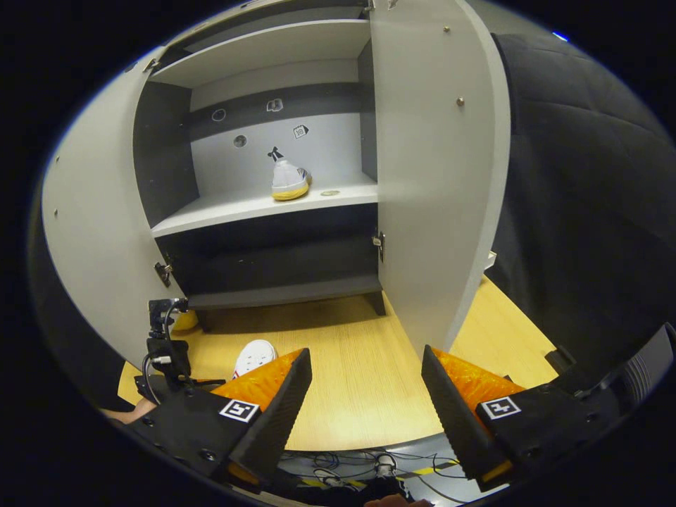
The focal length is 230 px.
From this vantage point, how far off is the point at column 305, row 358 in metres? Number only.
=> 0.135
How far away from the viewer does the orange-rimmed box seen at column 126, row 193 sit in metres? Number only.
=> Not in this picture
what is distance of the open shoe cabinet seen at column 251, row 211 to the camera
Measure in metres. Number only.
=> 0.345
